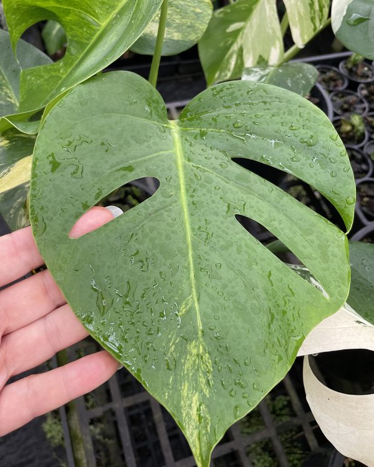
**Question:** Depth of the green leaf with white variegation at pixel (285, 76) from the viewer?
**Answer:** Roughly 321 millimetres.

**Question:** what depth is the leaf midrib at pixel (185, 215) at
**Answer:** 231 millimetres from the camera.

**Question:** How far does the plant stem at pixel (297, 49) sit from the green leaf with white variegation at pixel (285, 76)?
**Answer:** It comes to 44 millimetres.

